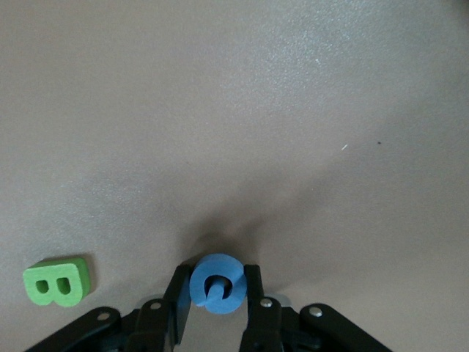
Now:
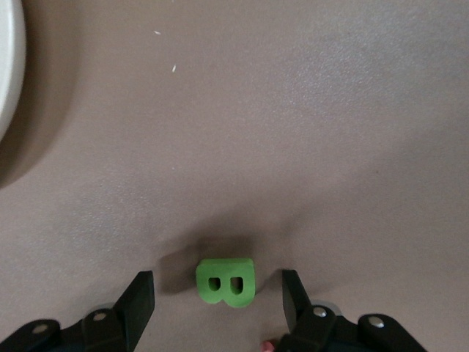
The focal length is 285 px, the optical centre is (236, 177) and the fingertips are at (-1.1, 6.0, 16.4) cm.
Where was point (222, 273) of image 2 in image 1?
[48, 275]
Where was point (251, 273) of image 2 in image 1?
[75, 273]
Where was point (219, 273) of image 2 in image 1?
[45, 275]
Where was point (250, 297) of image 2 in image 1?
[79, 295]
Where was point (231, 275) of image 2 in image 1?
[56, 276]
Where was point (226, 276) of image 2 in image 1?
[52, 278]
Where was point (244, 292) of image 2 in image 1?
[72, 292]
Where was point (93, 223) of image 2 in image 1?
out of view
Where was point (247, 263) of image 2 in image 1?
[70, 264]
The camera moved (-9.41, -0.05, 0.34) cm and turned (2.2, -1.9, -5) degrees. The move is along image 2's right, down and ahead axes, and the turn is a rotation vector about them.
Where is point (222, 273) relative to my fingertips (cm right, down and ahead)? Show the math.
Match in image 1: (48, 275)
Lens distortion: small
Corrected for the turn = (48, 275) rotated by (-2.2, 1.9, 5) degrees = (51, 269)
Parallax in x = 51 - 222 = -171 px
Pixels from centre = 51 - 236 = -185 px
Depth = (focal length * move right - pixels from centre * move ahead) / parallax = (285 * (-9.41) - (-185) * 0.34) / (-171) = (-2681.85 - (-62.9)) / (-171) = -2618.95 / (-171) = 15.3 cm
Right of the camera = (x - centre x) * depth / focal length = (222 - 236) * 15.3 / 285 = -0.8 cm
Down from the camera = (y - centre y) * depth / focal length = (273 - 177) * 15.3 / 285 = 5.2 cm
Offset = (right, down, depth) - fingertips = (-0.8, 5.2, 15.3) - (-1.1, 6.0, 16.4) = (0.3, -0.8, -1.1) cm
If I closed now, would that point be between the fingertips? yes
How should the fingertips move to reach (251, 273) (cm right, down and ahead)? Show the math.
Match in image 1: (75, 273)
Lens distortion: small
Corrected for the turn = (75, 273) rotated by (-2.2, 1.9, 5) degrees = (77, 269)
Parallax in x = 77 - 251 = -174 px
Pixels from centre = 77 - 236 = -159 px
Depth = (focal length * move right - pixels from centre * move ahead) / parallax = (285 * (-9.41) - (-159) * 0.34) / (-174) = (-2681.85 - (-54.06)) / (-174) = -2627.79 / (-174) = 15.1 cm
Right of the camera = (x - centre x) * depth / focal length = (251 - 236) * 15.1 / 285 = 0.8 cm
Down from the camera = (y - centre y) * depth / focal length = (273 - 177) * 15.1 / 285 = 5.1 cm
Offset = (right, down, depth) - fingertips = (0.8, 5.1, 15.1) - (-1.1, 6.0, 16.4) = (1.9, -0.9, -1.3) cm
If I closed now, would that point be between the fingertips? yes
